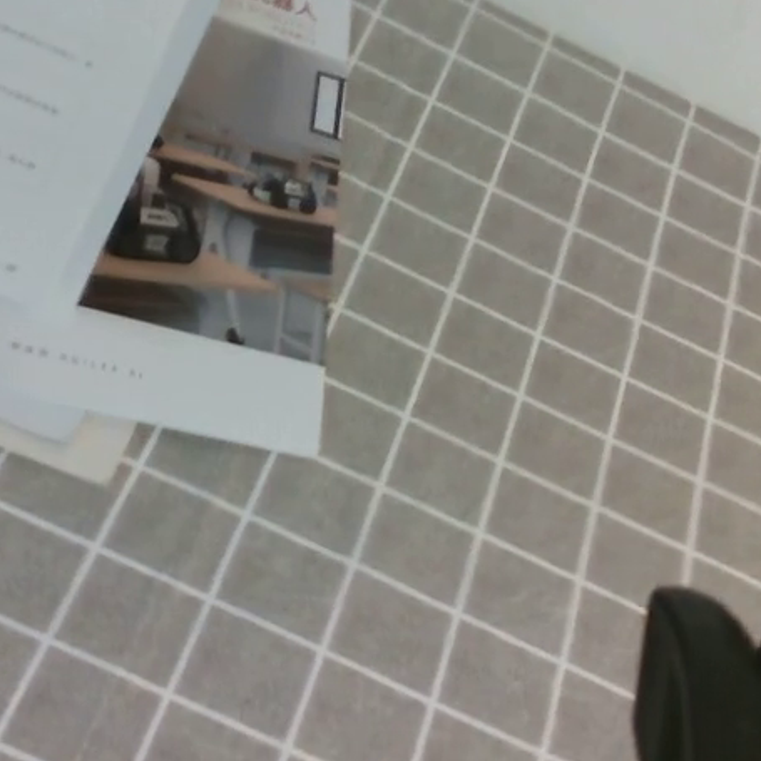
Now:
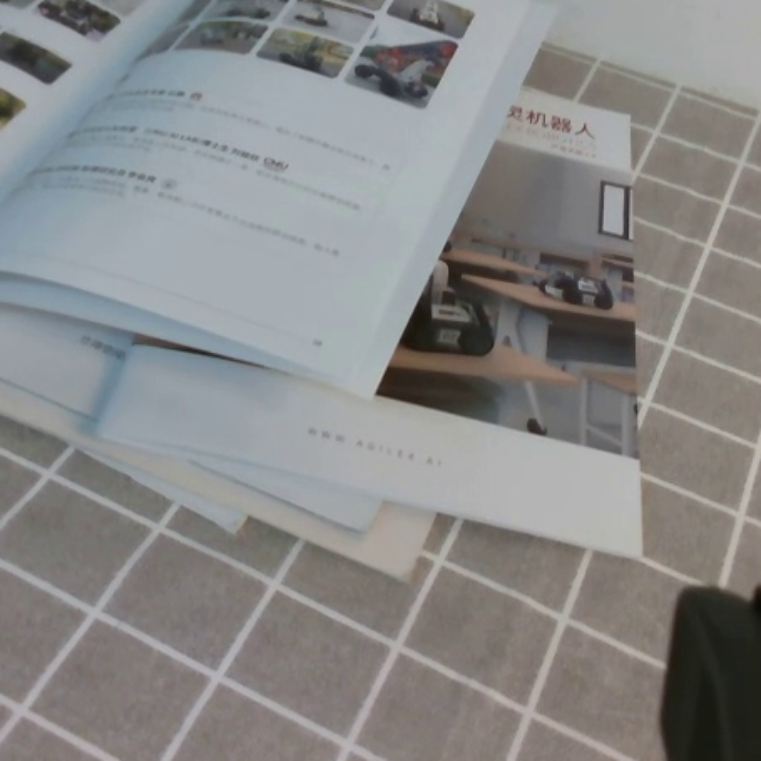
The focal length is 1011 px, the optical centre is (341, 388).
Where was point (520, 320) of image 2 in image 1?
[228, 225]
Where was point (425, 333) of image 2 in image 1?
[132, 239]
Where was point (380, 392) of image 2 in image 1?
[83, 304]
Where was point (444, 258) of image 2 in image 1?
[154, 155]
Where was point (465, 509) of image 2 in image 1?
[162, 418]
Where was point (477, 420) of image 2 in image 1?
[178, 331]
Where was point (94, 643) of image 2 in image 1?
out of view
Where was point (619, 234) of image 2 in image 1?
[329, 133]
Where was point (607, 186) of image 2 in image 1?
[323, 77]
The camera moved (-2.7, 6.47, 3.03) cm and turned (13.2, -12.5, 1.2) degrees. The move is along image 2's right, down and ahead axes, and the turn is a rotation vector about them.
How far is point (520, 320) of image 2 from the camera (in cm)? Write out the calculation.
Match in image 1: (228, 225)
Lens distortion: small
With the camera's turn undone = (228, 225) rotated by (-13.2, 12.5, -1.2) degrees = (450, 460)
Parallax in y = 460 - 320 = 140 px
Pixels from centre = 460 - 388 = 72 px
Depth = (focal length * move down - pixels from centre * move ahead) / parallax = (1011 * 6.47 - 72 * 3.03) / 140 = (6541.17 - 218.16) / 140 = 6323.01 / 140 = 45.2 cm
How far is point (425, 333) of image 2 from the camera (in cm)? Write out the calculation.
Match in image 1: (132, 239)
Lens distortion: small
With the camera's turn undone = (132, 239) rotated by (-13.2, 12.5, -1.2) degrees = (356, 477)
Parallax in y = 477 - 333 = 144 px
Pixels from centre = 477 - 388 = 89 px
Depth = (focal length * move down - pixels from centre * move ahead) / parallax = (1011 * 6.47 - 89 * 3.03) / 144 = (6541.17 - 269.67) / 144 = 6271.5 / 144 = 43.6 cm
